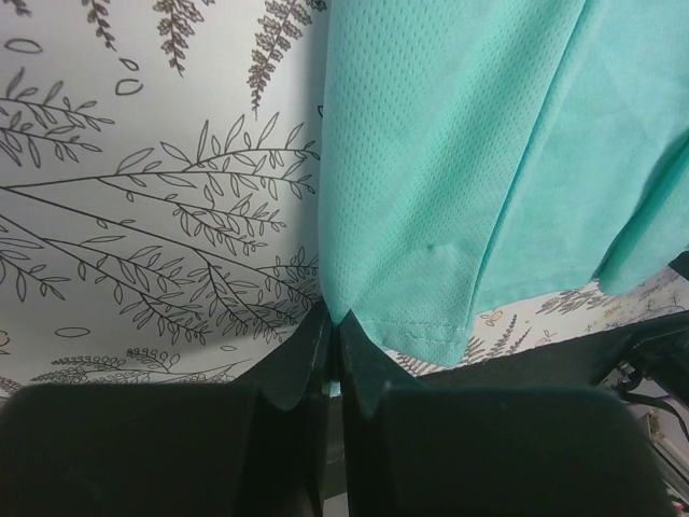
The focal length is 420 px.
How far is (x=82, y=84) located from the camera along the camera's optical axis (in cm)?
7.9

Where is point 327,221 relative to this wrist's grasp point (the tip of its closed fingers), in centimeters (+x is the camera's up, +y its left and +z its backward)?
(2.9, 0.1, 3.4)

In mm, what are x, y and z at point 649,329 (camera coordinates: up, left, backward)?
(-57, -267, -355)

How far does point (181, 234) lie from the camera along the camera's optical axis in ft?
0.35

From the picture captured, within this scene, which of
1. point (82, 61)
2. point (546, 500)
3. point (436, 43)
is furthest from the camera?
point (436, 43)

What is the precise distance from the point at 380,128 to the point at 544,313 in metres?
0.19

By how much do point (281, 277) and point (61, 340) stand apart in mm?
63

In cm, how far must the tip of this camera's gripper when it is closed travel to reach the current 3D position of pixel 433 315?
4.1

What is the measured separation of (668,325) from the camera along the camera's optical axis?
0.37 meters

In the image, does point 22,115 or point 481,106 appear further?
point 481,106

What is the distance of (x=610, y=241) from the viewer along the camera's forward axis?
206mm

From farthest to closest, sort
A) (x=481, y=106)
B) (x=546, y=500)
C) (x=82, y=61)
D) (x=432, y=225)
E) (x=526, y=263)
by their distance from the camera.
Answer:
(x=526, y=263), (x=432, y=225), (x=481, y=106), (x=82, y=61), (x=546, y=500)

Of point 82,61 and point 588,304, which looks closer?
point 82,61

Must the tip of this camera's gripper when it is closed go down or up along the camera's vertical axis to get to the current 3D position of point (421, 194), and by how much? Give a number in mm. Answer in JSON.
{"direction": "up", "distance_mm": 39}

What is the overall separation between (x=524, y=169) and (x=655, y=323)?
12.10 inches

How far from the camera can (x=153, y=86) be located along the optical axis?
8.4cm

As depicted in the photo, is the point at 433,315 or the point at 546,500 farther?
the point at 433,315

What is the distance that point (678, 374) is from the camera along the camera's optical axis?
1.245 feet

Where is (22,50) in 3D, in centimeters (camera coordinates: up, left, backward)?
(3.7, 5.4, -7.2)

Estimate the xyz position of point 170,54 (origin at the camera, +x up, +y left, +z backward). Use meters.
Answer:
(0.041, 0.032, -0.082)

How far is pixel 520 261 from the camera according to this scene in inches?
7.23

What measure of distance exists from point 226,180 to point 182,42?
0.105 feet

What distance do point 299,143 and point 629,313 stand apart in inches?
12.13

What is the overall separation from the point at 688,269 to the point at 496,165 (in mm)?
182

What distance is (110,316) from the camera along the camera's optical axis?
11.5 centimetres

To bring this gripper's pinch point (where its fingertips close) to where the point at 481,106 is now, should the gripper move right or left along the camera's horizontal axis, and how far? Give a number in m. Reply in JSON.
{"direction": "right", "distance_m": 0.043}

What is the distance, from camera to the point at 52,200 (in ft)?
0.29
